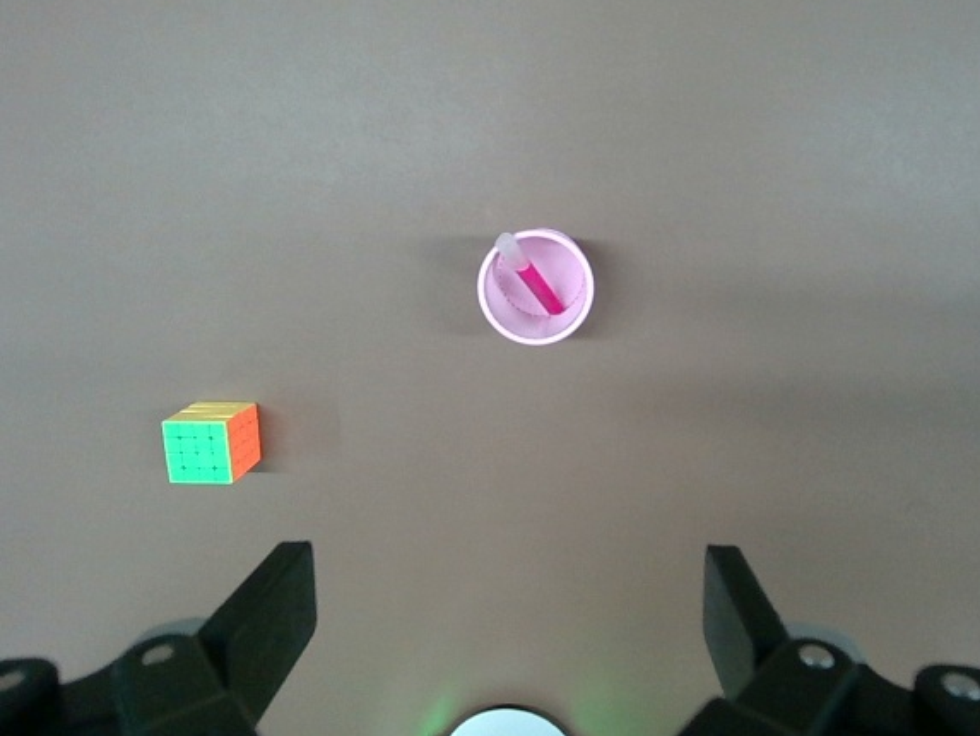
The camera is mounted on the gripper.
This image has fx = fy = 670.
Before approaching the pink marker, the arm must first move 0.025 m left and 0.102 m up.
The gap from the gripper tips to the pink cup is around 0.400 m.
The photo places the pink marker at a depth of 0.502 m.
